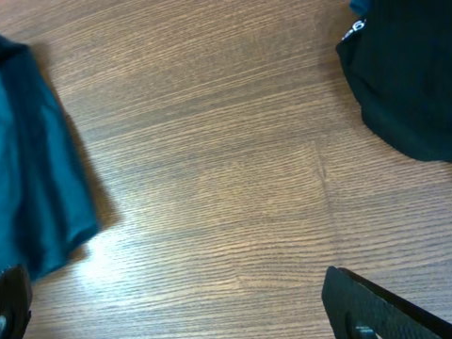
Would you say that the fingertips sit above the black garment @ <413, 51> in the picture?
No.
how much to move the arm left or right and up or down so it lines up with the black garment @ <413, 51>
To aim the arm at the black garment @ <413, 51>, jog it 0.151 metres to the right and 0.059 metres up.
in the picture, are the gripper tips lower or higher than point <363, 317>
In the picture, the gripper tips appear higher than point <363, 317>.
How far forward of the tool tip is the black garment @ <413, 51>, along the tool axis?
In the gripper's forward direction, the gap from the tips to the black garment @ <413, 51> measures 0.143 metres.
